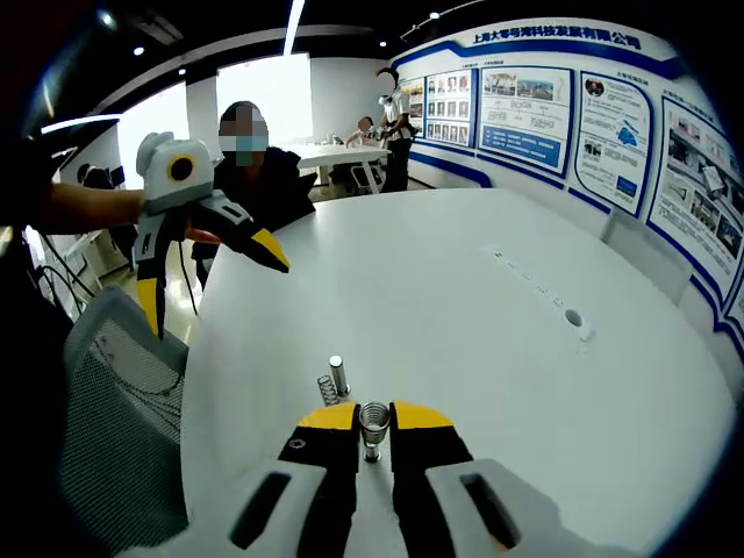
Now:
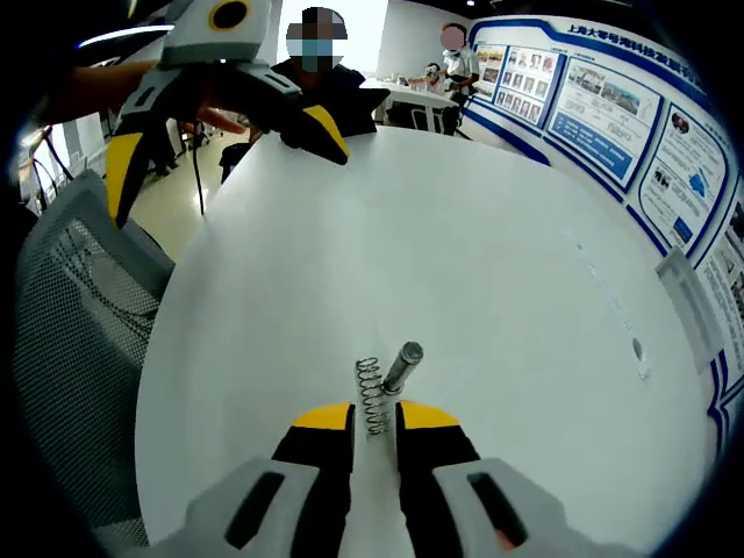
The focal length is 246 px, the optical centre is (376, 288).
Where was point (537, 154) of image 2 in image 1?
[475, 173]
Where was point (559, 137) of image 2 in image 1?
[491, 150]
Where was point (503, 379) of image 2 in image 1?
[428, 372]
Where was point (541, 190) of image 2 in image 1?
[464, 216]
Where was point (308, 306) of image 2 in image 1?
[289, 356]
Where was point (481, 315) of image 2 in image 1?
[406, 335]
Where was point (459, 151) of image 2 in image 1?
[390, 204]
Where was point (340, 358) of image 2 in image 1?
[313, 381]
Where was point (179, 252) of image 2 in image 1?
hidden
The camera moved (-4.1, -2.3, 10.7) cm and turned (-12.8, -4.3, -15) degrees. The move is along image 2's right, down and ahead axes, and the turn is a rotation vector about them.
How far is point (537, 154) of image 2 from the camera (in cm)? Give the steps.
In image 1: (475, 173)
Lens distortion: too large to triangulate
Depth by eye ≈ 196.4 cm
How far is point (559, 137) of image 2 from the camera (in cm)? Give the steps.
In image 1: (491, 150)
Lens distortion: too large to triangulate
Depth by eye ≈ 158.7 cm
